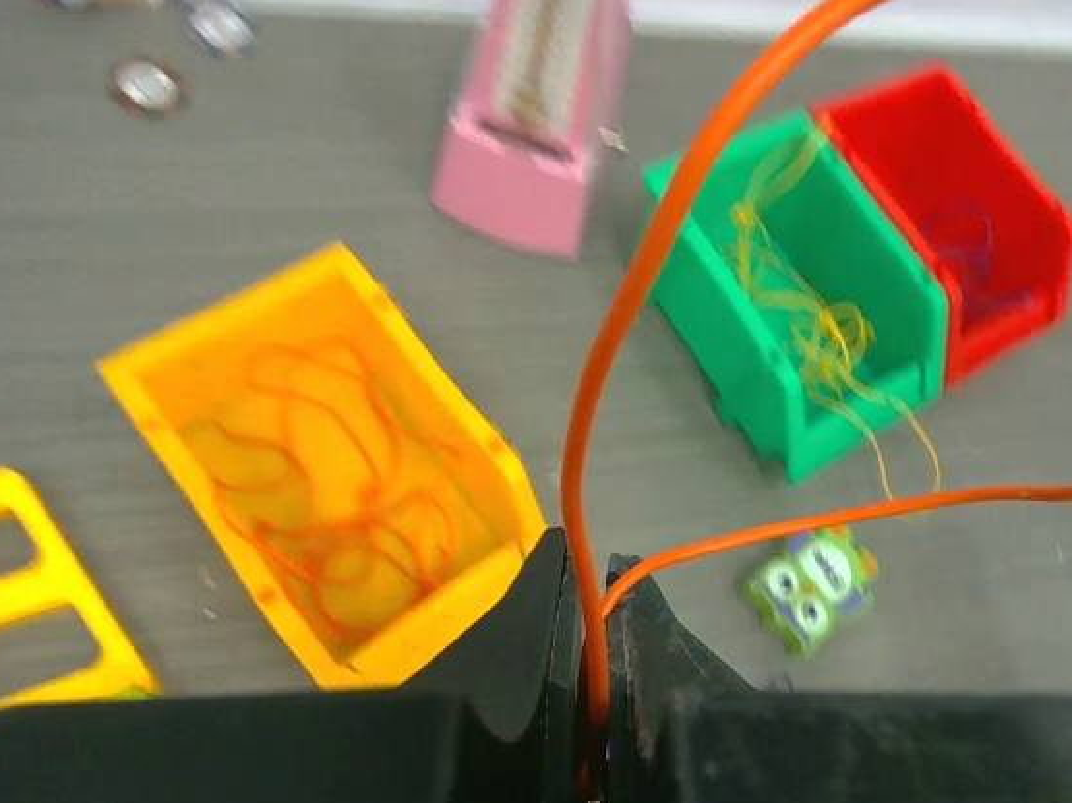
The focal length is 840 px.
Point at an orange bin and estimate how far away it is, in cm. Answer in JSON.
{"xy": [453, 393], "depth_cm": 37.8}
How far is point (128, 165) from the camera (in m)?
0.47
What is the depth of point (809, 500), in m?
0.49
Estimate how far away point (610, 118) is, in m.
0.48
